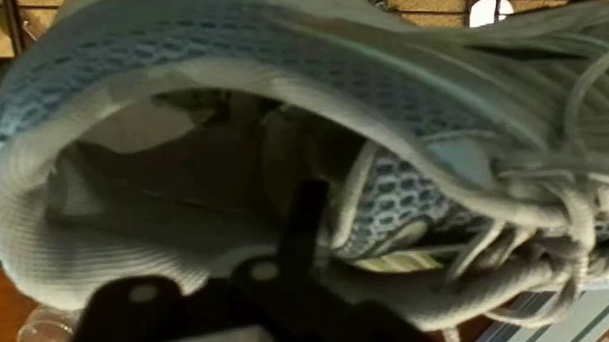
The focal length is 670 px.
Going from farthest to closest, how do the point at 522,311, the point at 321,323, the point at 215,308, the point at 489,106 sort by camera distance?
the point at 522,311, the point at 489,106, the point at 215,308, the point at 321,323

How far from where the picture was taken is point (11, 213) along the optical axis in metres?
0.144

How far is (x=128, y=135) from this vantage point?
169mm

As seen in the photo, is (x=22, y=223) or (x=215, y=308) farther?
(x=22, y=223)

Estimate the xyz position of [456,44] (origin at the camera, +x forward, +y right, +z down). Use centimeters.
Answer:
(16.2, 3.8, -3.1)

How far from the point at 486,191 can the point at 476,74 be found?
0.030 m

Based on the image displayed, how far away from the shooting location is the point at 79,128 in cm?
14.1

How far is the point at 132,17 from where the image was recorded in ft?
0.505

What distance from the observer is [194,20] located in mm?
152

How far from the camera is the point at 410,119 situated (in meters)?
0.137

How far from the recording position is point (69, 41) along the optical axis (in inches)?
5.98

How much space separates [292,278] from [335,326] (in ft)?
0.073

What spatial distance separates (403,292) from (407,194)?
2.3 centimetres

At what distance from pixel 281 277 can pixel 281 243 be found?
13mm

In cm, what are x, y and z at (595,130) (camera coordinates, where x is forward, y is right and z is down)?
(14.9, 6.7, -0.9)

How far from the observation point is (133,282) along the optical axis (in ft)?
0.370

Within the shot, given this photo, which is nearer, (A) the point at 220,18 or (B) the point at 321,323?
(B) the point at 321,323

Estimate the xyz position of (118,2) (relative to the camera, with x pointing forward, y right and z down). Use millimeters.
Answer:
(165, -44, -40)

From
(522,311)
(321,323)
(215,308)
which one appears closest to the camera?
(321,323)

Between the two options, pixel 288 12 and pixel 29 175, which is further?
pixel 288 12

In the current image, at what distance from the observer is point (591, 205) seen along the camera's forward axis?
14.1cm
